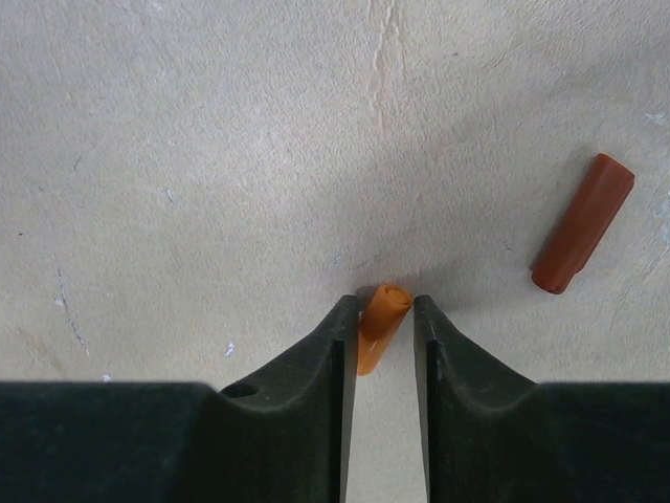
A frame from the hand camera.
[request] Estimate the physical length of the dark red-brown cap at 582,223 from the picture. Measure in cm.
[reply] Roughly 4.2 centimetres
[request] Which sits closer to the camera, the dark red-brown cap at 582,223 or the orange cap at 373,341, in this frame?
[reply] The dark red-brown cap
[request] What distance separates the dark red-brown cap at 582,223 from the orange cap at 373,341 in cm?
[reply] Roughly 7.4 centimetres
[request] gripper aperture needed for the dark red-brown cap at 582,223 in cm?
[reply] Roughly 1.3 centimetres
